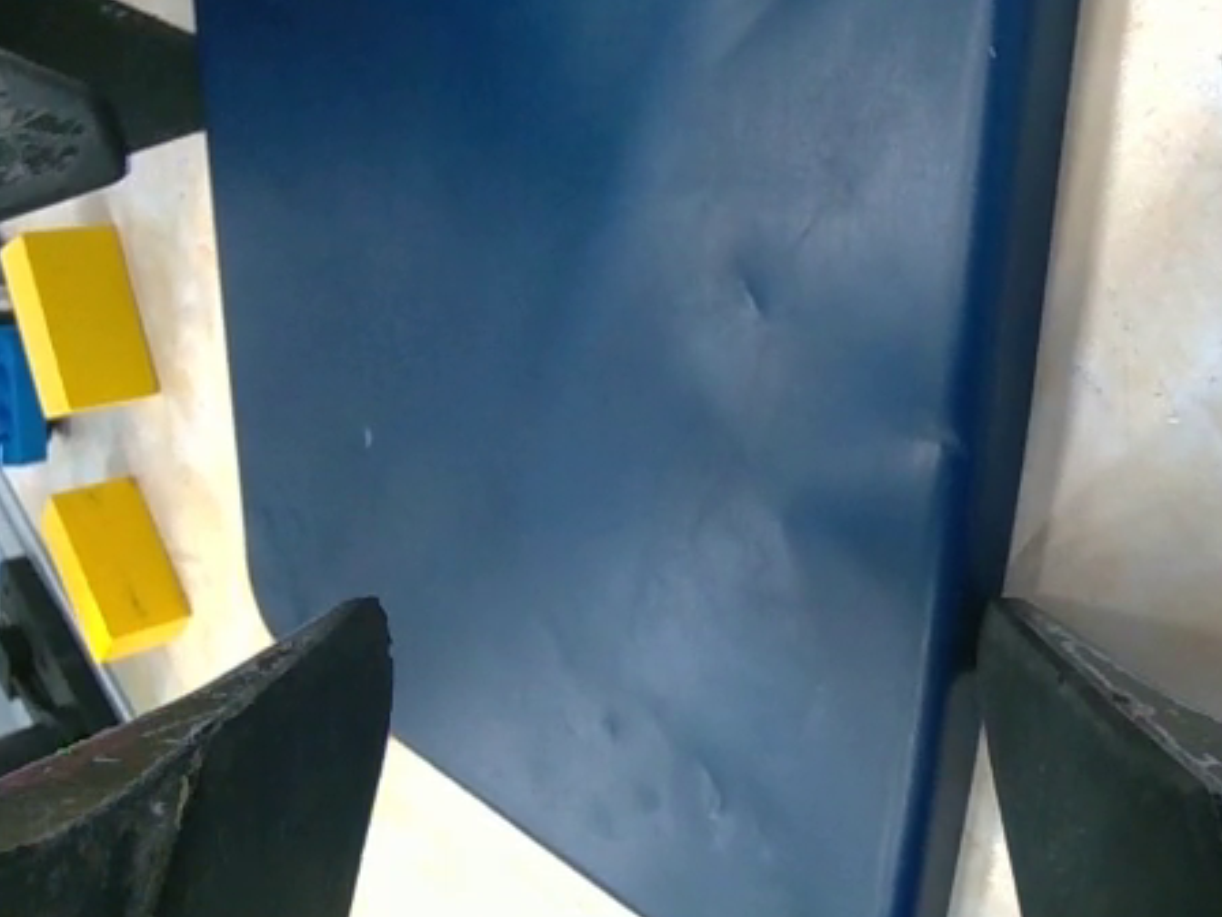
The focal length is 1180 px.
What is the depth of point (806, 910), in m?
0.173
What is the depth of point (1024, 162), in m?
0.126
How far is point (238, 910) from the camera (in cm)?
9.8
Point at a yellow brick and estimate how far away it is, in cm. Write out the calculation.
Position in the image: (102, 539)
Opposite edges: (82, 490), (148, 649)
Apparent size = √((148 - 82)² + (649 - 490)²) = 172 px
Physical size ≈ 5.4 cm
Distance = focal length · physical size / apparent size = 1180 · 5.4 / 172 = 37.0 cm
